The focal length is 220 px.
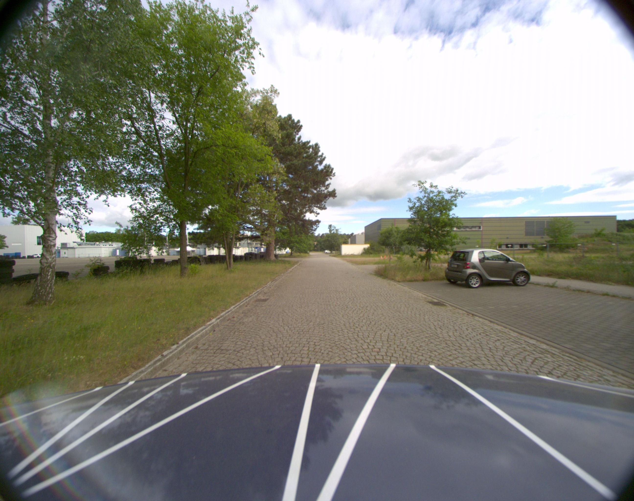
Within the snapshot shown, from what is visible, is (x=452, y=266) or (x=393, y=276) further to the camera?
(x=393, y=276)

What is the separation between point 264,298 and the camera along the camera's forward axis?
329 inches

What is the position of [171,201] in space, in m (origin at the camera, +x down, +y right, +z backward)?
(-2.09, -5.99, -9.07)

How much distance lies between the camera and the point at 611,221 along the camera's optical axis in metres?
63.9

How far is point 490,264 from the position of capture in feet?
32.3

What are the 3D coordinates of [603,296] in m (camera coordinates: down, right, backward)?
(1.42, 9.38, -7.33)

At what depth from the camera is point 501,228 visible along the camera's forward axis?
63.9m

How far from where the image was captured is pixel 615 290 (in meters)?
8.03

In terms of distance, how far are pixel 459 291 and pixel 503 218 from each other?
73363 millimetres

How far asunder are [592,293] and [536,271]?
14.0 ft

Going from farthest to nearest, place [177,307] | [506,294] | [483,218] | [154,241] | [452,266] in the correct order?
[483,218] > [154,241] > [452,266] > [506,294] > [177,307]

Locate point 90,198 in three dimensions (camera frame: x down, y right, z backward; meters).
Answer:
(-1.22, -5.12, -5.01)

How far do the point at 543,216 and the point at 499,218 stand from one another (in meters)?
12.9

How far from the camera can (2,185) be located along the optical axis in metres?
5.37

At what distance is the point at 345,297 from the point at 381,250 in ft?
140

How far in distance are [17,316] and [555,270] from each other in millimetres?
20775

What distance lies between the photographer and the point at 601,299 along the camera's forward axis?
6.91 meters

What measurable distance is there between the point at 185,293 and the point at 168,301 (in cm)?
74

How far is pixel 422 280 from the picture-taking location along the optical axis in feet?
36.6

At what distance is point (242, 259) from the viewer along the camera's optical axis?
2932 cm

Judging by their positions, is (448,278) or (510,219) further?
(510,219)

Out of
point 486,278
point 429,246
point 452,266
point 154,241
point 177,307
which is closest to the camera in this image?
point 177,307

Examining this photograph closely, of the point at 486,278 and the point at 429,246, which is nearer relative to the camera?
the point at 486,278
